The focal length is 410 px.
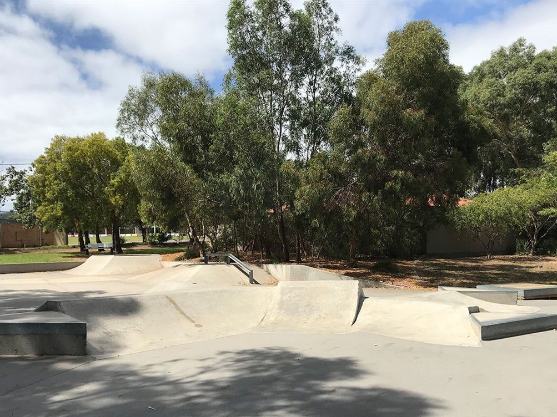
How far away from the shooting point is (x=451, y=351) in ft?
17.5

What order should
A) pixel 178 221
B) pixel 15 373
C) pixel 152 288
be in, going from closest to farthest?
pixel 15 373 < pixel 152 288 < pixel 178 221

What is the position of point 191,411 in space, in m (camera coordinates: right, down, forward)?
(-0.73, 1.72, 3.44)

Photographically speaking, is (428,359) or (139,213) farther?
(139,213)

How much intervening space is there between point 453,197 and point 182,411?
1393 centimetres

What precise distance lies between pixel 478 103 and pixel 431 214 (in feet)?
56.1

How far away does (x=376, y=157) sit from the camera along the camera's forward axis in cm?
1283

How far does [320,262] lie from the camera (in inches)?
744

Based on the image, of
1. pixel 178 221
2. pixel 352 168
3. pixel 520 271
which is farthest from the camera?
pixel 178 221

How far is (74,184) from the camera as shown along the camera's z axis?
75.8 ft

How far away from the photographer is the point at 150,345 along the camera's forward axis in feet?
18.8

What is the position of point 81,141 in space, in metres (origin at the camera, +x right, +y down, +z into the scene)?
(-11.86, -4.06, 24.49)

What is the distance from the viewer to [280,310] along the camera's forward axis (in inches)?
294

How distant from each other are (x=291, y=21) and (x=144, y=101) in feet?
32.8

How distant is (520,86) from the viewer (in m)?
28.3

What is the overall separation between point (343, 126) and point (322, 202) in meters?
2.57

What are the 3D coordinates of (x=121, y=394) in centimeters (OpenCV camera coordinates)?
(-147, 174, 381)

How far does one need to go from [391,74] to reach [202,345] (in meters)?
11.5

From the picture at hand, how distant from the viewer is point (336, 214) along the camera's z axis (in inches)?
549

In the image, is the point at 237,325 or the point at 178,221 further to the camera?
the point at 178,221

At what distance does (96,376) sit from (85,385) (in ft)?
0.90

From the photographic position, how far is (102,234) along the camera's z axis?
258 ft

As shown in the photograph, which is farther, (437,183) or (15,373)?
(437,183)
